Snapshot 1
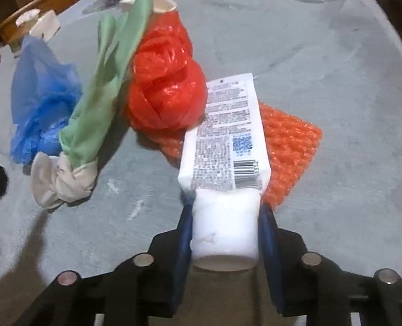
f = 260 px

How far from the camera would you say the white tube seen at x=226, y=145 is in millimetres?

133 mm.

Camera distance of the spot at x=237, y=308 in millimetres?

106 mm.

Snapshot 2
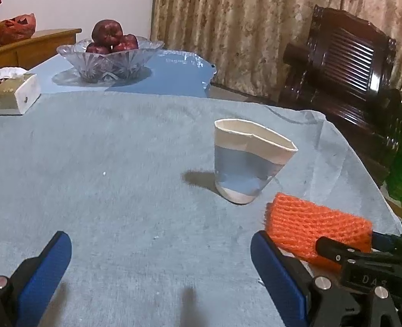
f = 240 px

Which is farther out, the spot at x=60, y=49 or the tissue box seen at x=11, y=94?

The spot at x=60, y=49.

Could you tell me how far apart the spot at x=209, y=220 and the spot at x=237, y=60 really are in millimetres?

2082 mm.

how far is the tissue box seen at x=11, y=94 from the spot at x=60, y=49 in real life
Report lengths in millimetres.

200 mm.

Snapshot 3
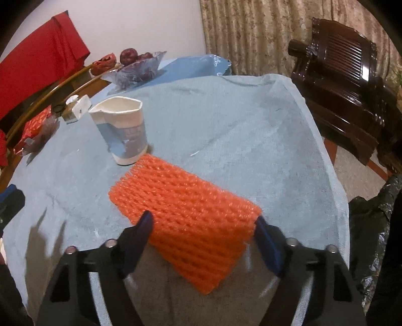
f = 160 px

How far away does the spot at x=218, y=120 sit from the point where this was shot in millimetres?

203 mm.

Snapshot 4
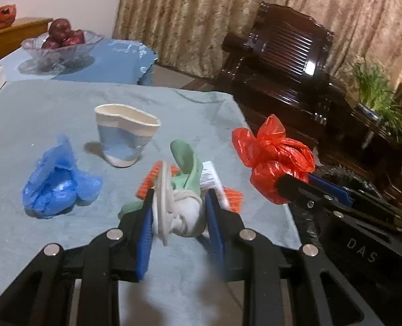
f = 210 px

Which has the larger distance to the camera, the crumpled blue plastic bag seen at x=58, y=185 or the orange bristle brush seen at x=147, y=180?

The orange bristle brush.

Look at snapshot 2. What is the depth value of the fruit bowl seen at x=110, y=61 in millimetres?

451 mm.

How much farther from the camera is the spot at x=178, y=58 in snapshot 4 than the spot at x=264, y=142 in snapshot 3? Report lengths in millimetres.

1882 mm.

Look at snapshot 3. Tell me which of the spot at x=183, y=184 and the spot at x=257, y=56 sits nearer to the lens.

The spot at x=183, y=184.

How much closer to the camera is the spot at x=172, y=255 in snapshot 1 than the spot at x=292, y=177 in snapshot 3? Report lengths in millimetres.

40 mm.

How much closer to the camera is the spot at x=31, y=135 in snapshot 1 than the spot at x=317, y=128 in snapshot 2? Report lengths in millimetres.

236 mm.

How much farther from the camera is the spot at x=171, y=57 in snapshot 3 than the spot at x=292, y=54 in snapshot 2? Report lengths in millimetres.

475 mm.

